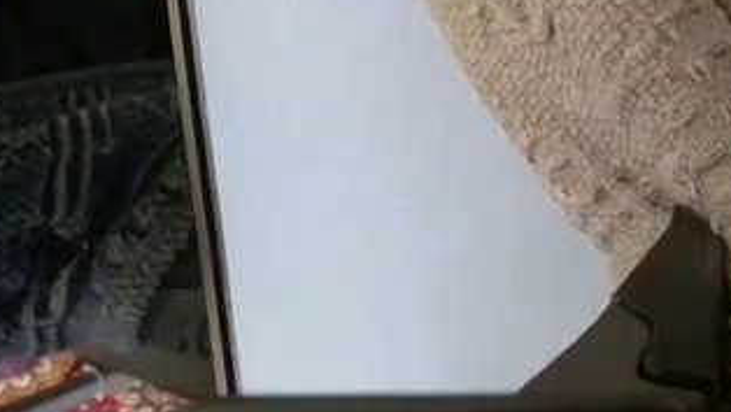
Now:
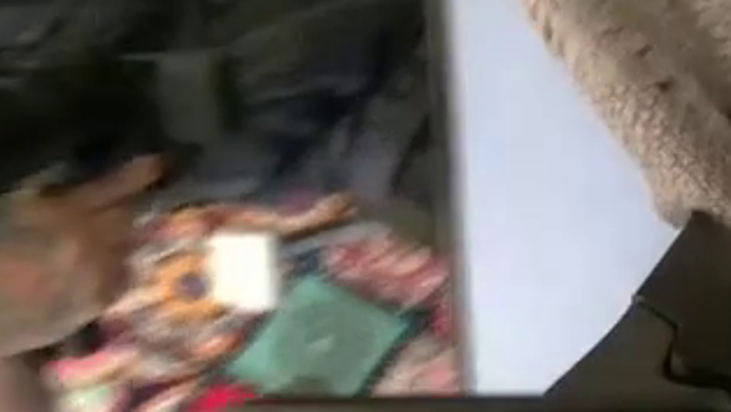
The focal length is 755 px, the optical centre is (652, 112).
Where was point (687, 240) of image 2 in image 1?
on the gripper
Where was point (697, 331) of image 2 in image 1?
on the gripper
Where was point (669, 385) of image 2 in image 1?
on the gripper
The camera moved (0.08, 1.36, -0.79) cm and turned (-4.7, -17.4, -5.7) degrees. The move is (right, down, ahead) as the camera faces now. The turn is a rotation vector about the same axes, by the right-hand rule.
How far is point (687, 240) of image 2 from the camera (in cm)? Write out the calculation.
In image 1: it moves with the camera, so can't triangulate
Depth ≈ 9.0 cm
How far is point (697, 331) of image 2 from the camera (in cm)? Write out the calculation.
In image 1: it moves with the camera, so can't triangulate
Depth ≈ 6.8 cm
